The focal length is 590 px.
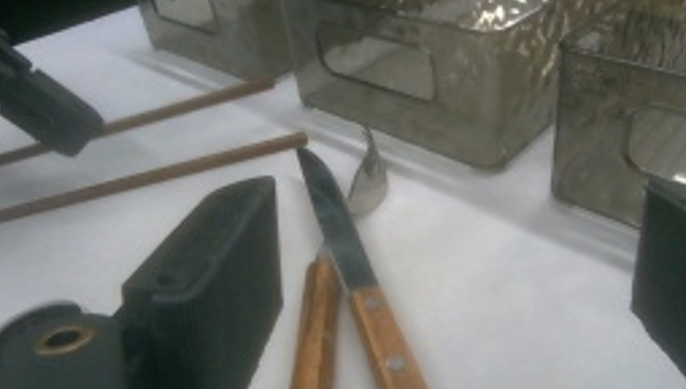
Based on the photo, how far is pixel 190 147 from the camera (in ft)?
1.173

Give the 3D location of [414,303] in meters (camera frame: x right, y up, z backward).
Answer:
(0.029, -0.043, -0.233)

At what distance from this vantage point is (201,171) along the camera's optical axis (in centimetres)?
33.3

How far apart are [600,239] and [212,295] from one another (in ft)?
0.708

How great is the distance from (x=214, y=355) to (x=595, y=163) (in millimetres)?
211

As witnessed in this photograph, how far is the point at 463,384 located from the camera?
0.199 meters

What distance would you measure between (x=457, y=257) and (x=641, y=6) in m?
0.161

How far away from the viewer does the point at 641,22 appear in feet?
0.937

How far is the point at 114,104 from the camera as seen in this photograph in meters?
0.418

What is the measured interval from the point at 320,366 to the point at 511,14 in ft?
1.199

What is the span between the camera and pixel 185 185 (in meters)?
0.325

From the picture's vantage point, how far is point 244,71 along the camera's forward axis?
0.416 metres

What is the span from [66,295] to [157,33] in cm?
27.1

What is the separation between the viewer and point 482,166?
29.3 cm

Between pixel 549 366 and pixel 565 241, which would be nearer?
pixel 549 366

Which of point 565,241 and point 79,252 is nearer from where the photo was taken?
point 565,241

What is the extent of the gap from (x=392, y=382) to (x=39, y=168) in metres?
0.266

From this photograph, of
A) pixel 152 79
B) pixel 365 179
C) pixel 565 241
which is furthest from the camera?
pixel 152 79

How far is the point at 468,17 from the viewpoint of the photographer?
467mm

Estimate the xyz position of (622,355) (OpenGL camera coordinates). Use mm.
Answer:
(98, -57, -199)

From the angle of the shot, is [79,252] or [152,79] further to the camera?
[152,79]

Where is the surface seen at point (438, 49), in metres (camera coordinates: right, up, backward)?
(0.046, 0.068, -0.271)

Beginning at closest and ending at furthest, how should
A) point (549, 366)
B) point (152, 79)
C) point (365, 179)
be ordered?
point (549, 366) → point (365, 179) → point (152, 79)
